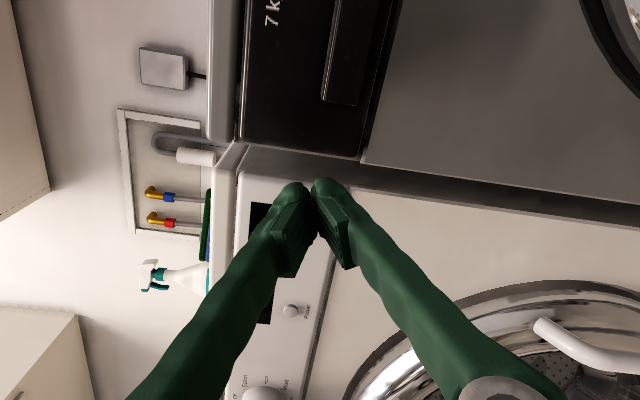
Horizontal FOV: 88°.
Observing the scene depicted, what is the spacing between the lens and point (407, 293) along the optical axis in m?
0.098

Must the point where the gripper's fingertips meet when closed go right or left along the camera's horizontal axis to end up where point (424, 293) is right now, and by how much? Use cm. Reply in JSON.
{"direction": "right", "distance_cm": 3.3}

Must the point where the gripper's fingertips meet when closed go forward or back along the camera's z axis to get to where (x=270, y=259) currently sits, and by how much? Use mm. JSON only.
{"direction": "back", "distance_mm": 41}

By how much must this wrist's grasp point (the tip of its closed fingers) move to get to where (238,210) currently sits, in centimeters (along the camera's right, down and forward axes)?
(-7.2, 0.6, 12.8)

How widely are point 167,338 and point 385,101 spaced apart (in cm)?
122.8

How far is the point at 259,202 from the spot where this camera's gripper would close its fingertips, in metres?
0.134

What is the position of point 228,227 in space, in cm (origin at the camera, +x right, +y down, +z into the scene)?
(-8.7, 2.6, 31.5)

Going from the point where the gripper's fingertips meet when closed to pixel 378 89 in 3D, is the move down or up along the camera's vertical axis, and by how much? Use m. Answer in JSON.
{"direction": "up", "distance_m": 0.085}

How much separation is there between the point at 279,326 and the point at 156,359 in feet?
3.622

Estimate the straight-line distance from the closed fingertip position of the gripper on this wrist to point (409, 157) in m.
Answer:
0.125

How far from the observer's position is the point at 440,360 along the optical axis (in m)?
0.083

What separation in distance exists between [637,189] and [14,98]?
1.094 m

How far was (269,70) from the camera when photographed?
0.233m

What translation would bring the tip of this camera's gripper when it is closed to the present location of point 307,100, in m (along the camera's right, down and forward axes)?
(-0.006, -0.076, 0.066)

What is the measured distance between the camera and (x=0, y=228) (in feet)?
3.141

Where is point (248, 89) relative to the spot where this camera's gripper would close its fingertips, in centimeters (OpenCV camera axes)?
(-4.8, -8.2, 6.1)

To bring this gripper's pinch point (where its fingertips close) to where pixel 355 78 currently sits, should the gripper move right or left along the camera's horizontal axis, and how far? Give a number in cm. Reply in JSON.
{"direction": "right", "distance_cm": 2.6}

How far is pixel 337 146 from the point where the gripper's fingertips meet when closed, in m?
0.095

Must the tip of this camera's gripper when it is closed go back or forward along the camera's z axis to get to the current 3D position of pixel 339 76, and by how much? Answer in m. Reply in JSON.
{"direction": "forward", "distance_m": 0.034}

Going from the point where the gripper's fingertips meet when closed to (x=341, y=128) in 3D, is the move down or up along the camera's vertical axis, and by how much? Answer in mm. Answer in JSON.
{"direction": "up", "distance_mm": 58}
